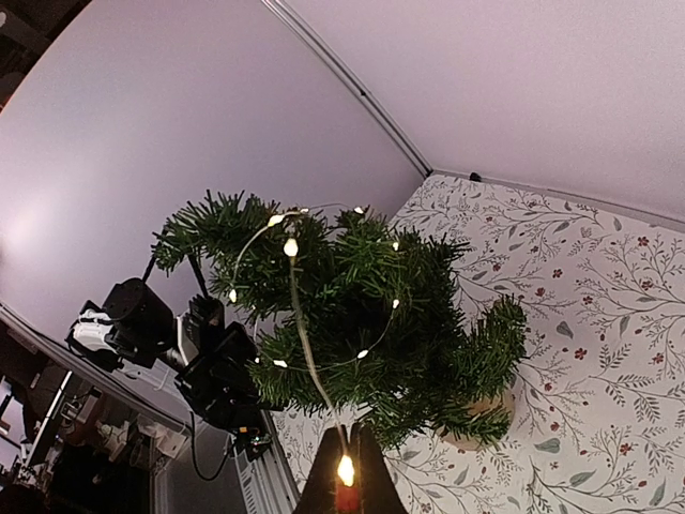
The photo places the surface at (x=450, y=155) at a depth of 84.7 centimetres.
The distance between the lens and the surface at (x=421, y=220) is 83.8 centimetres.
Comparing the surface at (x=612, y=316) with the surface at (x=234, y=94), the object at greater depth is the surface at (x=234, y=94).
